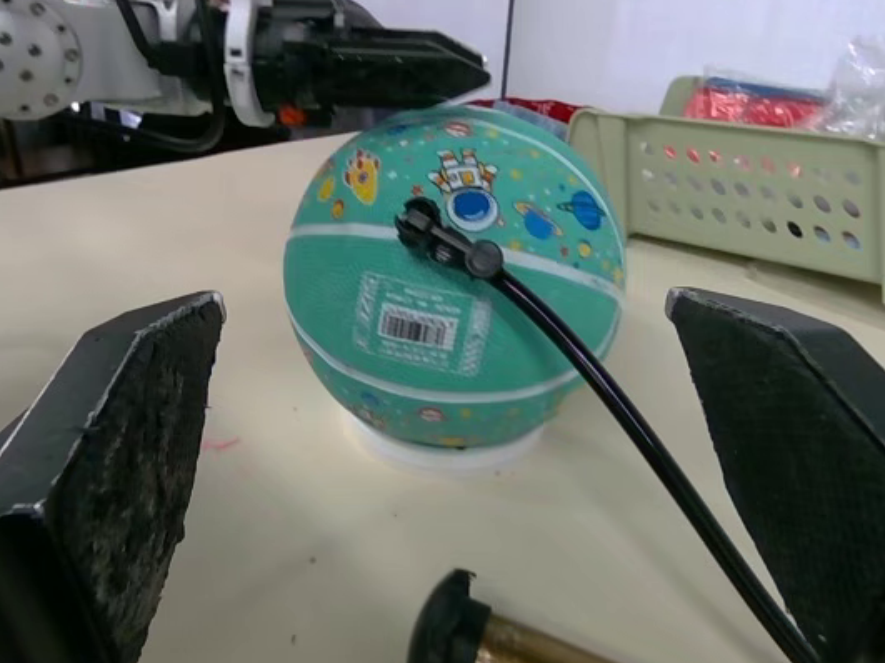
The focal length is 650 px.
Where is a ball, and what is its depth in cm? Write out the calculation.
Position in the image: (422, 350)
Endpoints: (284, 277), (624, 277)
Span in the image = 624 - 284 = 340 px
Actual span ≈ 15.3 cm
Distance from the camera = focal length * actual span / span in the image = 650 * 15.3 / 340 = 29.2 cm
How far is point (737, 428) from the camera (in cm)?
8.3
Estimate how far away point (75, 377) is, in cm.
6.7
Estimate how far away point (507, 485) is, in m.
0.30
